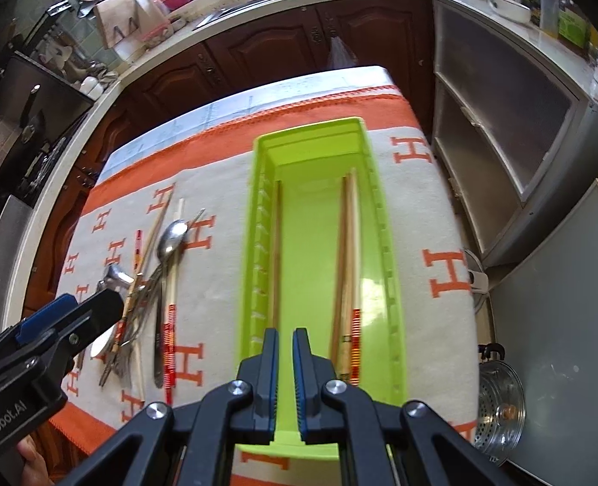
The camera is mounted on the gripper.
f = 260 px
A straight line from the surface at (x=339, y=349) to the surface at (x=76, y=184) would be 0.761 m long.
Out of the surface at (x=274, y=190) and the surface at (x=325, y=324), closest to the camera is the surface at (x=325, y=324).
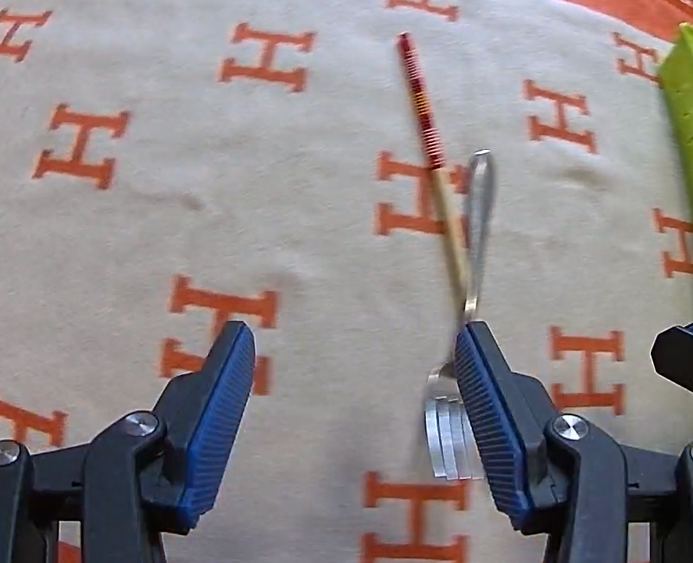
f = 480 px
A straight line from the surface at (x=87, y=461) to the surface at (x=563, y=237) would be 0.231 m long.
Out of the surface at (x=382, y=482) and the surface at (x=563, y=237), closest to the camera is the surface at (x=382, y=482).
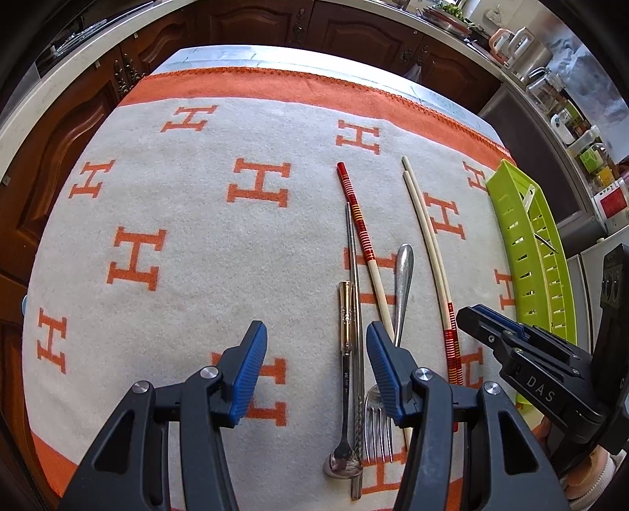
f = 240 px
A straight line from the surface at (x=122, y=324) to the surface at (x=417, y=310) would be 0.211 m long.
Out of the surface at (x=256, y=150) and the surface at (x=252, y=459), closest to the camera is the surface at (x=252, y=459).
